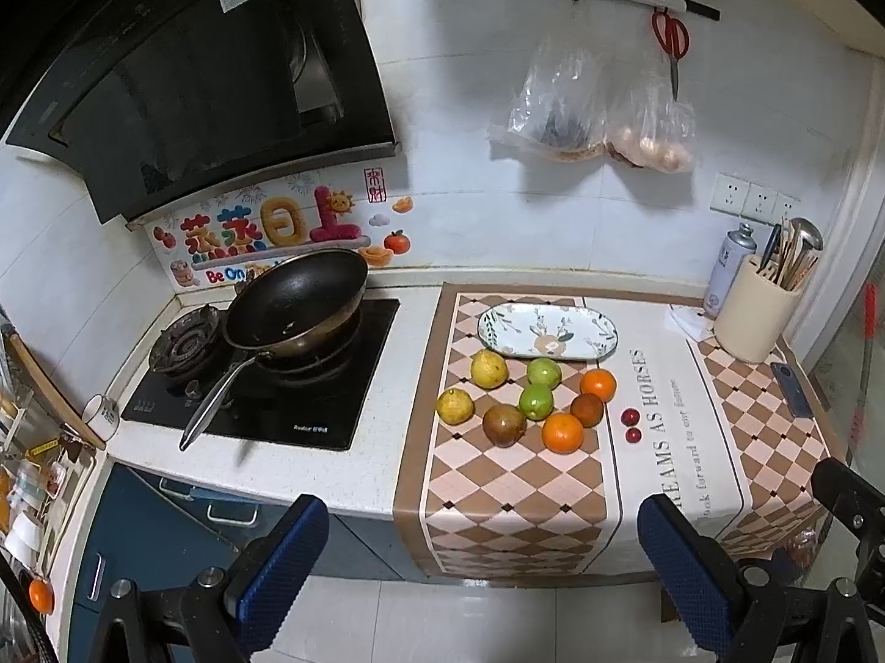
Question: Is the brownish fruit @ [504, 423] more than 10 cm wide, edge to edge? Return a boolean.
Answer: False

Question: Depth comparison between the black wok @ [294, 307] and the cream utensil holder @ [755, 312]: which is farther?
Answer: The black wok

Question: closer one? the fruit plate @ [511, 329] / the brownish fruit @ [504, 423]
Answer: The brownish fruit

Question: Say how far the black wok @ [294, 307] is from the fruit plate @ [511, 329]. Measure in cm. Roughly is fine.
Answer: 47 cm

